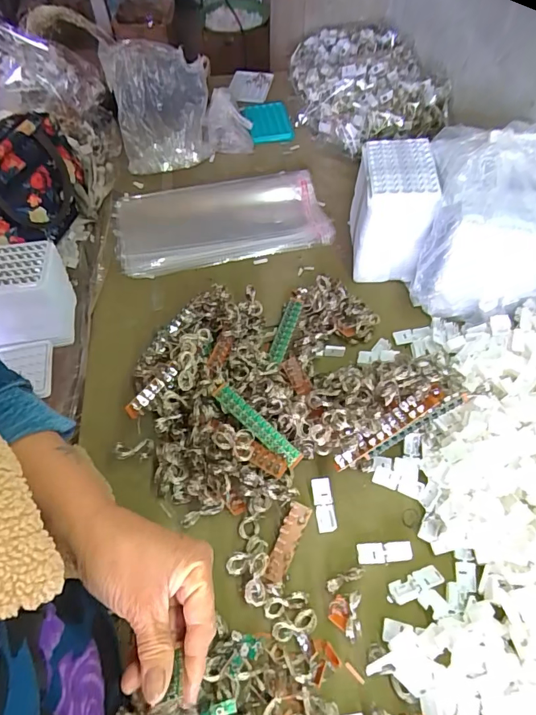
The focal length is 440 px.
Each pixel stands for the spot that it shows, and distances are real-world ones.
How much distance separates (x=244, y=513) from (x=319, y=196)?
55.9 centimetres

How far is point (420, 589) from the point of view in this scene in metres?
0.437

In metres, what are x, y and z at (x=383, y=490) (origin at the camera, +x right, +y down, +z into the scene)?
(0.131, 0.151, 0.499)

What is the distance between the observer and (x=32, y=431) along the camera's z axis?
0.309 metres

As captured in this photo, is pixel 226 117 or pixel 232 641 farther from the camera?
pixel 226 117

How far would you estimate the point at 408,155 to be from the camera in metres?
0.585

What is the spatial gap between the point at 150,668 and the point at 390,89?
2.895 feet

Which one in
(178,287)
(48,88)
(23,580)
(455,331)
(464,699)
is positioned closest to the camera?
(23,580)

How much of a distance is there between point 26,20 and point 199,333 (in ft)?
3.616

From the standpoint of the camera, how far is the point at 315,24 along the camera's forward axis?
40.86 inches

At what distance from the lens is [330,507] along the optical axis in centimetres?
48.4

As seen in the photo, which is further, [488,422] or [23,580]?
[488,422]

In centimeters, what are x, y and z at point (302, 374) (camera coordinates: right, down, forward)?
(4.5, 2.1, 56.2)

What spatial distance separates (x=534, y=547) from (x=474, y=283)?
0.307 meters

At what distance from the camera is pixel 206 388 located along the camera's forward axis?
518mm

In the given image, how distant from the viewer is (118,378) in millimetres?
618

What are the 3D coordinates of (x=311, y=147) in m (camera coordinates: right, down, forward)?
(0.084, -0.403, 0.846)

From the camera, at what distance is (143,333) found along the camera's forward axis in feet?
2.107

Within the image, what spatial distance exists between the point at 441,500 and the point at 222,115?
73.8cm

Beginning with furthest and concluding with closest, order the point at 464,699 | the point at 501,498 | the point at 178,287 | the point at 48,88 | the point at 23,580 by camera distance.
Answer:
the point at 48,88 > the point at 178,287 > the point at 501,498 > the point at 464,699 > the point at 23,580

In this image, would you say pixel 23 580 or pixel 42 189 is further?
pixel 42 189

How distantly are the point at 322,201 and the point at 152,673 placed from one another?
0.706 metres

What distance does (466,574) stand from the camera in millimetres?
449
